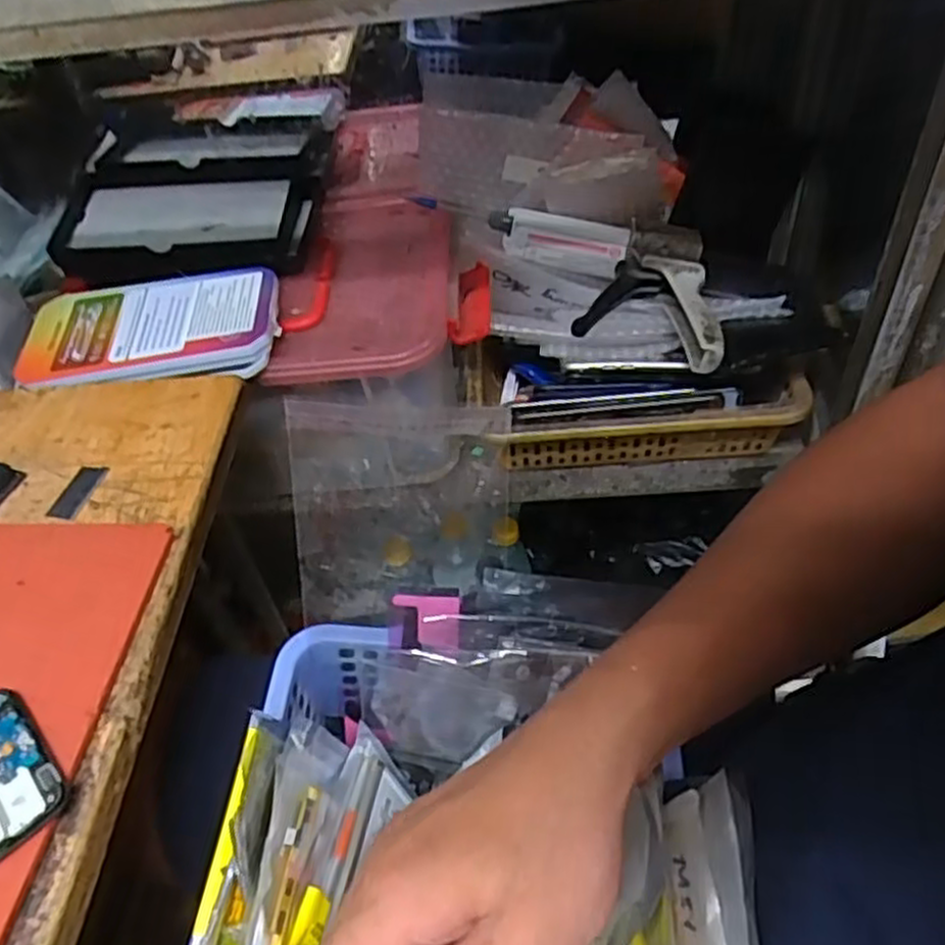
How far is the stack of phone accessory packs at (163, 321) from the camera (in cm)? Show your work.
Edges: (25, 341), (281, 331)
Actual size ≈ 18.0 cm
Size in pixels = √((281 − 25)² + (341 − 331)²) = 256 px
Focal length ≈ 780 px
Distance from the camera = focal length × actual size / size in pixels = 780 × 18.0 / 256 = 54.8 cm
